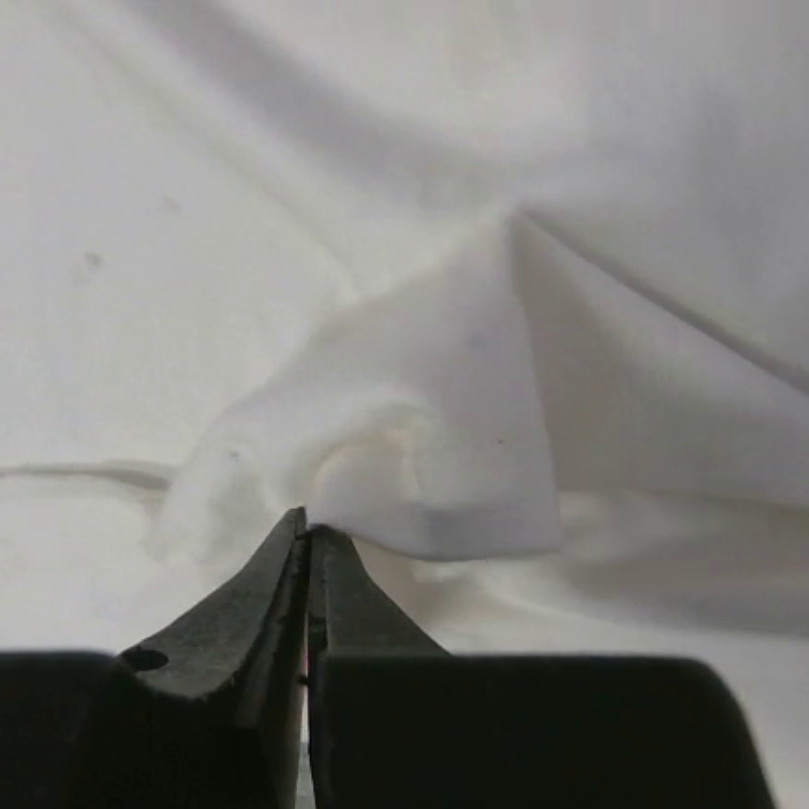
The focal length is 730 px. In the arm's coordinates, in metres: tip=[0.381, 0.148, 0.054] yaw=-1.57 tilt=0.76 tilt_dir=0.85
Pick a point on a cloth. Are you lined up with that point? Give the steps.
Cloth: pixel (531, 284)
Going straight down, the gripper lands at: (405, 467)
Gap right in the picture ≈ 0.025 m
Gap up in the picture ≈ 0.047 m
Picture right, in the arm's axes = (cos(yaw), sin(yaw)) = (cos(-1.57), sin(-1.57)) = (0.001, -1.000)
Picture up, in the arm's axes = (-sin(yaw), cos(yaw)) = (1.000, 0.001)
Move = gap right * picture right + gap up * picture up = 0.025 * (0.001, -1.000) + 0.047 * (1.000, 0.001) = (0.047, -0.025) m
Target = tip + move = (0.381, 0.148) + (0.047, -0.025) = (0.428, 0.123) m
Distance to move = sqrt(0.047^2 + (-0.025)^2) = 0.053 m
Lined up (within 0.02 m)? 0.053 >= 0.02, so no
